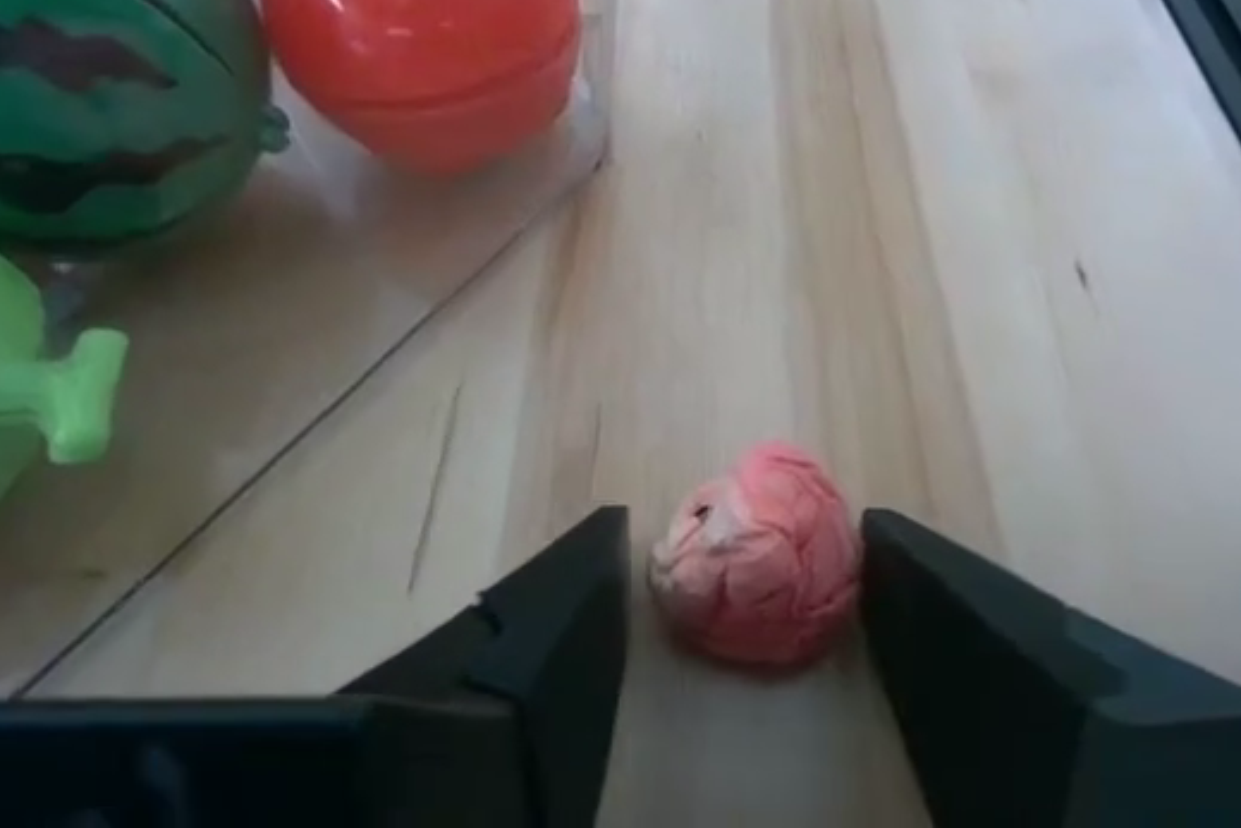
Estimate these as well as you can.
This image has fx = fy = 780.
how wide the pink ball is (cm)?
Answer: 2.8 centimetres
